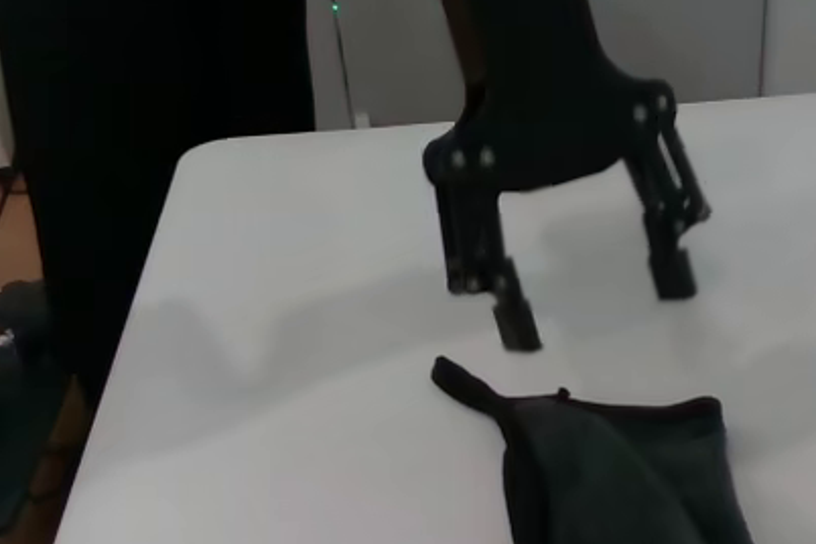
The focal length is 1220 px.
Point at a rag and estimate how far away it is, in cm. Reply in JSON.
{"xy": [624, 524], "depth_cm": 41.3}
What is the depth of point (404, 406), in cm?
50.4
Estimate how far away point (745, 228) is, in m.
0.620
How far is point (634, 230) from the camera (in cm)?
61.9
